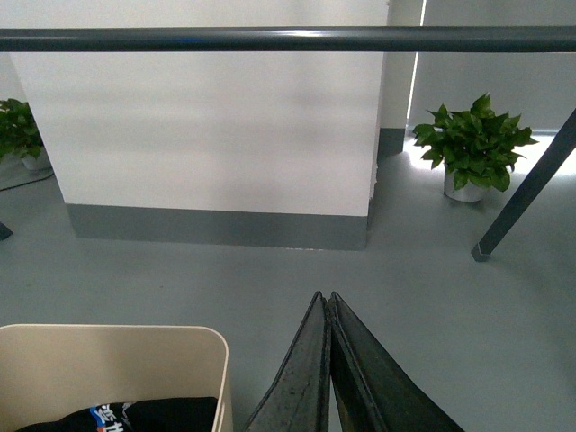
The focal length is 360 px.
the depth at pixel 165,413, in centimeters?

roughly 56.5 centimeters

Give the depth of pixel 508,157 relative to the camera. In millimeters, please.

roughly 1214 millimeters

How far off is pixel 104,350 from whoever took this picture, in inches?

roughly 21.4 inches

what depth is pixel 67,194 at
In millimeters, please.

roughly 1108 millimeters

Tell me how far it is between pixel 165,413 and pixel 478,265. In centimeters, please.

roughly 88.3 centimeters

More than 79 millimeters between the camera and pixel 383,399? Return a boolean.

false

